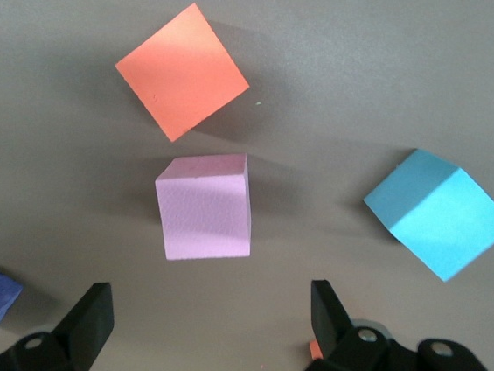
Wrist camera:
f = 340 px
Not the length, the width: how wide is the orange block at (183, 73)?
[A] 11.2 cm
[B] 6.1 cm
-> B
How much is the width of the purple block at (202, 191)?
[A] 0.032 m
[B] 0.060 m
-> B
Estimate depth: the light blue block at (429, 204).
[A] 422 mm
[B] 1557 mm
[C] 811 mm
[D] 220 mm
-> D
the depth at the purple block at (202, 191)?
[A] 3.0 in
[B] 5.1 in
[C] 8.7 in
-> C
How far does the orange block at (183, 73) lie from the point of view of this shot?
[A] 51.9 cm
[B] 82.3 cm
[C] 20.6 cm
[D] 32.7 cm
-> C
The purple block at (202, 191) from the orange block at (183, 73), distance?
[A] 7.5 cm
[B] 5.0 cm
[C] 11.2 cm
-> A
